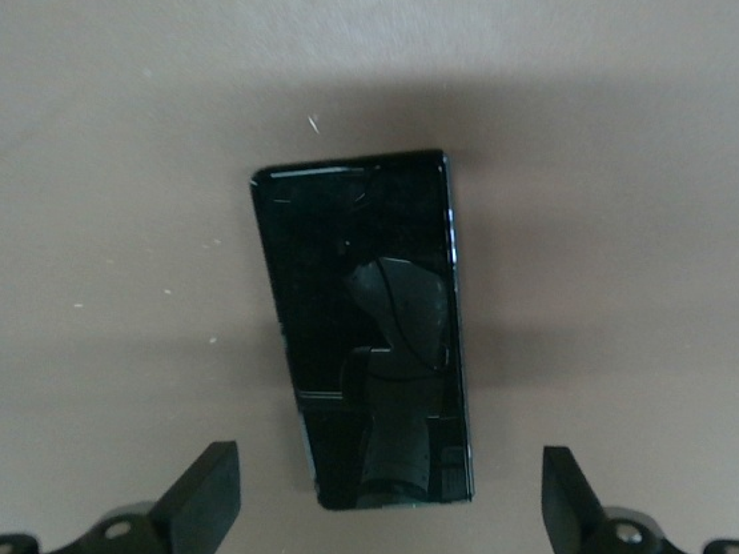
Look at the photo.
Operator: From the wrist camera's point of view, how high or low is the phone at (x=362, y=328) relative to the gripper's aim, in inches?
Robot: 1.3 up
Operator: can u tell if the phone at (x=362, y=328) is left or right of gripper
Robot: left
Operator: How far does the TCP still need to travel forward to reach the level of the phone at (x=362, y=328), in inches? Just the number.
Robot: 1.5
